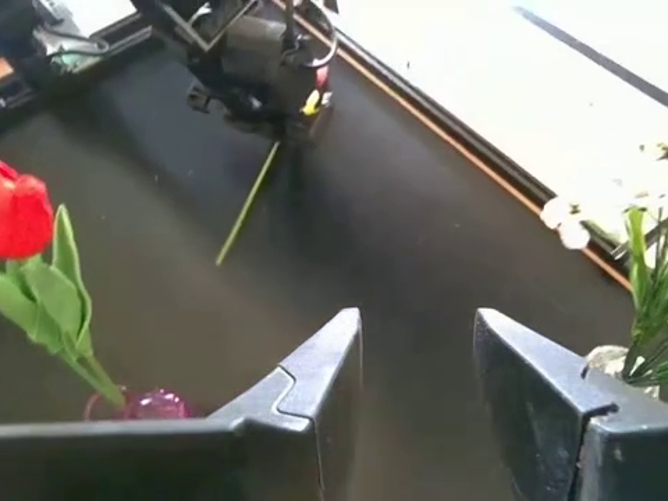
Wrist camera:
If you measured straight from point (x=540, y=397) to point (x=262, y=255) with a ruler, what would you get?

488 mm.

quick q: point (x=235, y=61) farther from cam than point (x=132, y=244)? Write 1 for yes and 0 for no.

0

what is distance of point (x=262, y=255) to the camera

543 mm.

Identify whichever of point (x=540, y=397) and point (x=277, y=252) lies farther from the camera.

Point (x=277, y=252).

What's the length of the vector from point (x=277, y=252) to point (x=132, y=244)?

180 mm.

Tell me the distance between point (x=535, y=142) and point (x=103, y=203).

570 mm.

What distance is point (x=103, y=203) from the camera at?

610 mm.

